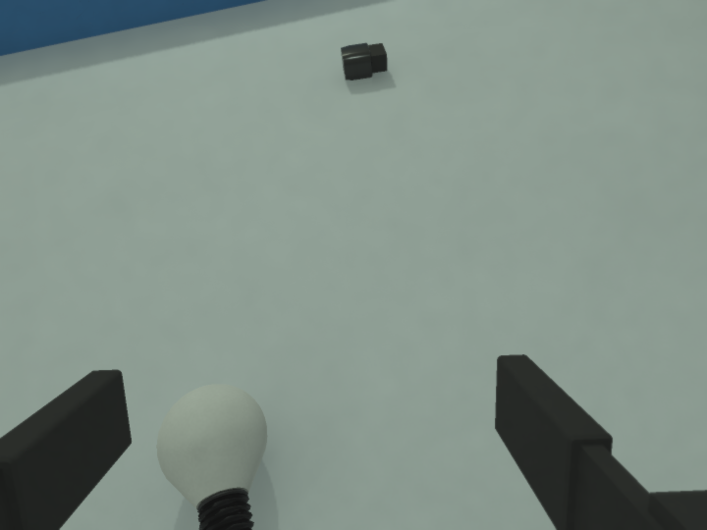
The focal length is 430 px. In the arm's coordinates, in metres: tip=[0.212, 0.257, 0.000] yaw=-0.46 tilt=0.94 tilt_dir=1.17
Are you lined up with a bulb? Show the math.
Bulb: at (214, 452)
Spot straight below the gripper: (339, 467)
Error right in the picture ≈ -0.031 m
Error up in the picture ≈ -0.003 m
Picture right, in the arm's axes = (cos(yaw), sin(yaw)) = (cos(-0.46), sin(-0.46)) = (0.896, -0.444)
Picture up, in the arm's axes = (-sin(yaw), cos(yaw)) = (0.444, 0.896)
Move = error right × picture right + error up × picture up = -0.031 × (0.896, -0.444) + (-0.003) × (0.444, 0.896) = (-0.029, 0.011) m
Target = tip + move = (0.212, 0.257) + (-0.029, 0.011) = (0.183, 0.268) m
Length of the move = √((-0.029)² + 0.011²) = 0.031 m
Lined up (within 0.02 m)? 0.031 ≥ 0.02, so no
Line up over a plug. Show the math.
Plug: at (363, 60)
Spot straight below the gripper: (339, 467)
Error right in the picture ≈ 0.024 m
Error up in the picture ≈ 0.274 m
Picture right, in the arm's axes = (cos(yaw), sin(yaw)) = (cos(-0.46), sin(-0.46)) = (0.896, -0.444)
Picture up, in the arm's axes = (-sin(yaw), cos(yaw)) = (0.444, 0.896)
Move = error right × picture right + error up × picture up = 0.024 × (0.896, -0.444) + 0.274 × (0.444, 0.896) = (0.143, 0.235) m
Target = tip + move = (0.212, 0.257) + (0.143, 0.235) = (0.355, 0.492) m
Length of the move = √(0.143² + 0.235²) = 0.275 m
Lined up before the move (within 0.02 m)? 0.275 ≥ 0.02, so no
